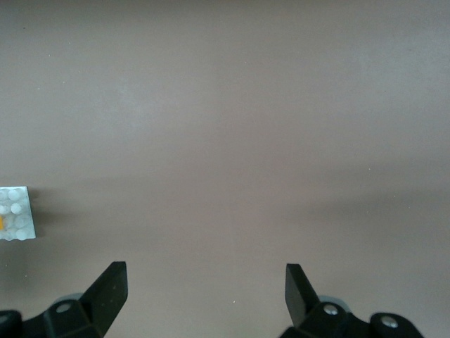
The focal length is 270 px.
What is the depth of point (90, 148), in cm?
60.2
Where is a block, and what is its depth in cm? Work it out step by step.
Pixel: (16, 217)
Edges: (17, 186), (17, 239)
Size in the image = 239 − 186 = 53 px
True size ≈ 12.4 cm
Distance from the camera = focal length × true size / size in the image = 270 × 12.4 / 53 = 63.2 cm
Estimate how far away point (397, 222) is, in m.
0.580
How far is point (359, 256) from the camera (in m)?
0.600
